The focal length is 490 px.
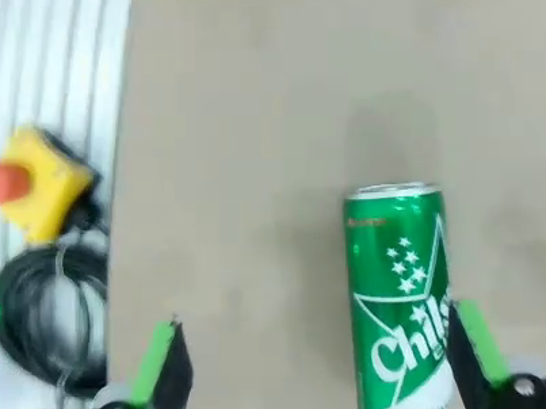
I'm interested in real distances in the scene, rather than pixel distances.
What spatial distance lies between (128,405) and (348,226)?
0.499 ft

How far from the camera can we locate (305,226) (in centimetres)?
27.0

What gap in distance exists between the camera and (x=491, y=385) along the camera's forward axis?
3.77 inches

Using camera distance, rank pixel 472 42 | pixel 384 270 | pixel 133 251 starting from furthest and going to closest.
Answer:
pixel 133 251
pixel 472 42
pixel 384 270

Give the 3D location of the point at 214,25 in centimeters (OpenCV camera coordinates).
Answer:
(-3.5, -10.2, 26.5)

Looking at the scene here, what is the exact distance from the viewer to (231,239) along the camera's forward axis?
27.6 cm

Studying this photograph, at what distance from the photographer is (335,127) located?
26.3 cm

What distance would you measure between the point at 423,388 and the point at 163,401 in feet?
0.502

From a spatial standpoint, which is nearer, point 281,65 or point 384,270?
point 384,270

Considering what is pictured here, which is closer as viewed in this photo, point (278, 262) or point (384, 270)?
point (384, 270)

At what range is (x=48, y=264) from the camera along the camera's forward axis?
1.328 ft

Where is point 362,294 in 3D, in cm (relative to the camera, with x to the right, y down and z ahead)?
(4.2, 4.4, 23.0)

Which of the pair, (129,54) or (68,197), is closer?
(129,54)

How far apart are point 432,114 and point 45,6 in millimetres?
382

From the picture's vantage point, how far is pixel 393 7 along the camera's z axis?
0.253m

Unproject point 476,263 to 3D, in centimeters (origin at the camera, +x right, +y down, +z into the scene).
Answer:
(11.6, 3.5, 26.2)

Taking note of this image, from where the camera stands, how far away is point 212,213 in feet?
0.904

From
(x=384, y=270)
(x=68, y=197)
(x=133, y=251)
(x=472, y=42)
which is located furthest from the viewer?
(x=68, y=197)

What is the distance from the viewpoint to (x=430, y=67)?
25.4cm

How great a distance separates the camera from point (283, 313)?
0.908 ft

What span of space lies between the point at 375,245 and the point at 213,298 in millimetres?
108

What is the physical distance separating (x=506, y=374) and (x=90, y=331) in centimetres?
40.6

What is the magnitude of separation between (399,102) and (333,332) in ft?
0.447
